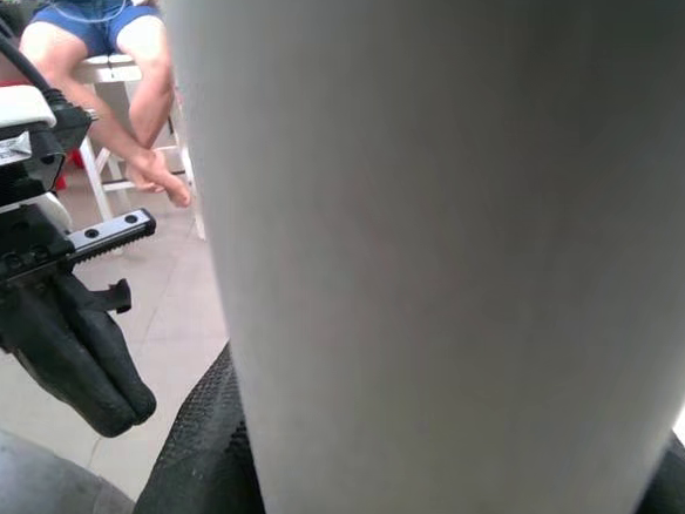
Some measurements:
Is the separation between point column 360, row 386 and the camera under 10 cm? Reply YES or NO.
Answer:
YES
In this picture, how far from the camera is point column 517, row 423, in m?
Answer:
0.058 m
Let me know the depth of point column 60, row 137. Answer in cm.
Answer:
19.2 cm
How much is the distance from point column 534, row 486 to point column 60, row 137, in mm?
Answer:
205 mm
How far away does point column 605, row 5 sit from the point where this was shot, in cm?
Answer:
4.1 cm
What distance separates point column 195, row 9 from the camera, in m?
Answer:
0.050 m
